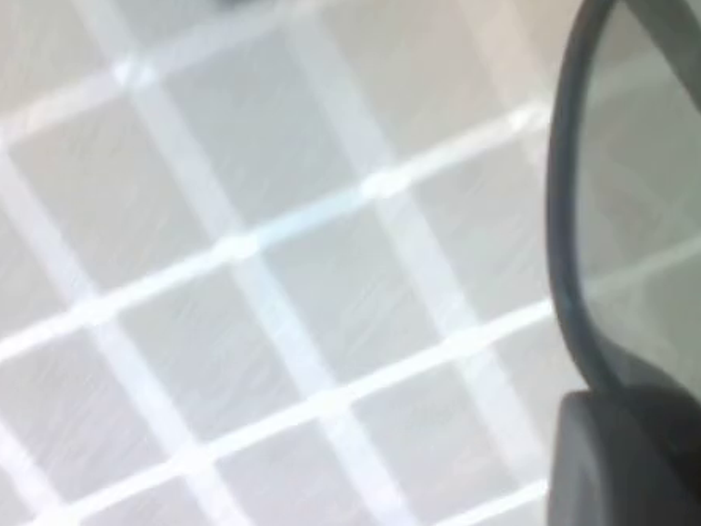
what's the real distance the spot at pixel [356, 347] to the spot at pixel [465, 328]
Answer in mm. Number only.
27
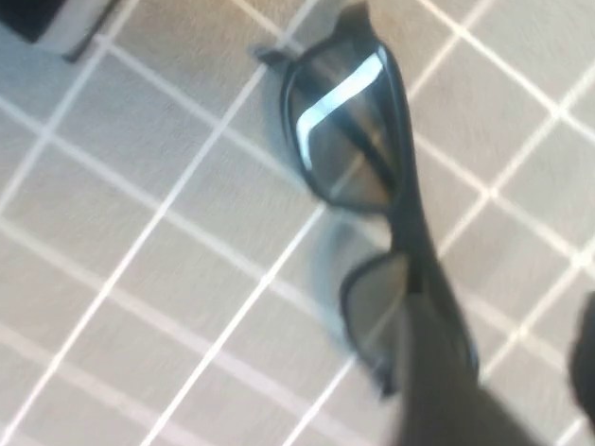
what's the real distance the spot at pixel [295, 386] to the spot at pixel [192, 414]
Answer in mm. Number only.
43
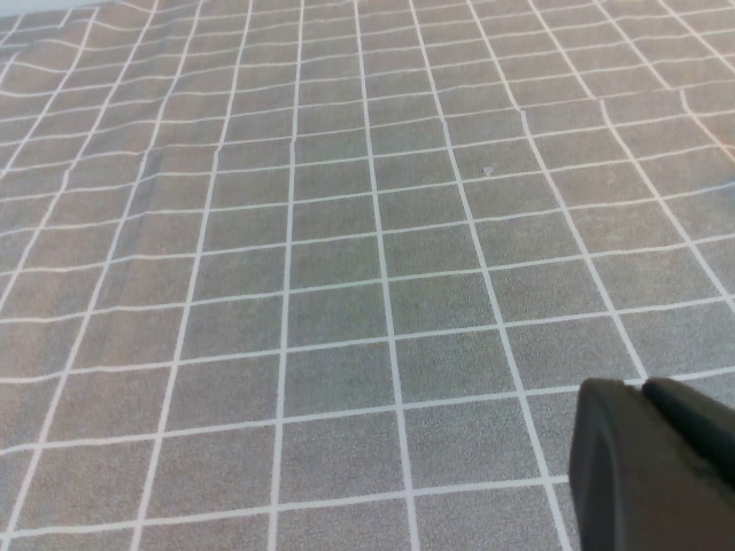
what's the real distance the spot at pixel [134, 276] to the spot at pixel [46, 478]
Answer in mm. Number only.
128
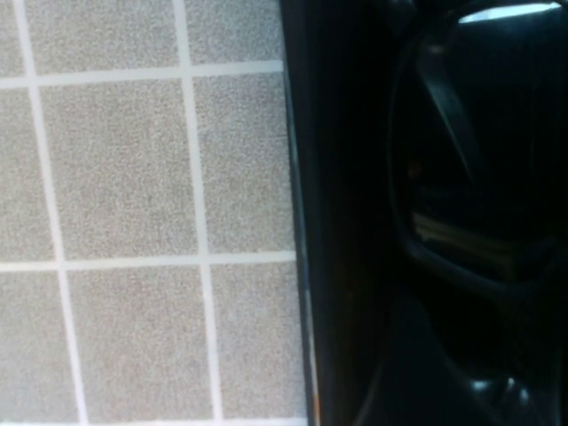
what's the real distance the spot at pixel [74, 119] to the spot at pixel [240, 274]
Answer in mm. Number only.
59
